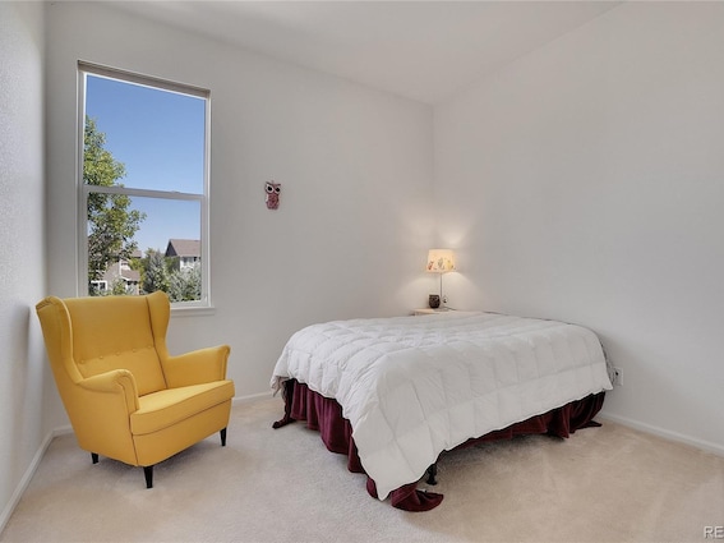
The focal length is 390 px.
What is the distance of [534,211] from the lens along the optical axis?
3382mm

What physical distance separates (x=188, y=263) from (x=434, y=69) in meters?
2.83

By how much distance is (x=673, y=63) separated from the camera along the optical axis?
250 cm

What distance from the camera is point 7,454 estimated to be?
1816 mm

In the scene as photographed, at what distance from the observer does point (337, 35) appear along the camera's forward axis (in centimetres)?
313

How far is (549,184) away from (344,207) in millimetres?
1877

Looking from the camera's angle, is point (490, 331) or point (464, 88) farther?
point (464, 88)

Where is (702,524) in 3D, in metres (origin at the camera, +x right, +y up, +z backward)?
(1.47, -1.09, -1.63)

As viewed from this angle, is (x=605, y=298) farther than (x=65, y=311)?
Yes

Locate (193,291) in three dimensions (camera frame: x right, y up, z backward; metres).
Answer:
(-1.36, -0.17, -3.23)

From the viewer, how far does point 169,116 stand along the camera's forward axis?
3.21 m

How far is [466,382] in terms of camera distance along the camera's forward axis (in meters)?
2.04

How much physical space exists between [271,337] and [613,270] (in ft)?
9.18

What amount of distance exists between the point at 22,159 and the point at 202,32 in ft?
5.58

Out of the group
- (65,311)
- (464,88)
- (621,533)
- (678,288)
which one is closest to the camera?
(621,533)

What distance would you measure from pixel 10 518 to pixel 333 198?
299 centimetres

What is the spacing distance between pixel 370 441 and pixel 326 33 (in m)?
2.99

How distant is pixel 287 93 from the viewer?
3568 mm

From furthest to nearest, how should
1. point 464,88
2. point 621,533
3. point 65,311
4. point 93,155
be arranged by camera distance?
point 464,88, point 93,155, point 65,311, point 621,533

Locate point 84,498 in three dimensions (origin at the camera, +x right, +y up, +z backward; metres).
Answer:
(-1.33, -1.09, -1.94)

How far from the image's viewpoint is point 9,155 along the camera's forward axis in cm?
198

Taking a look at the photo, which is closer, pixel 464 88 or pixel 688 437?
pixel 688 437

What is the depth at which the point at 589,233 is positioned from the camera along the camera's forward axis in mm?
2967
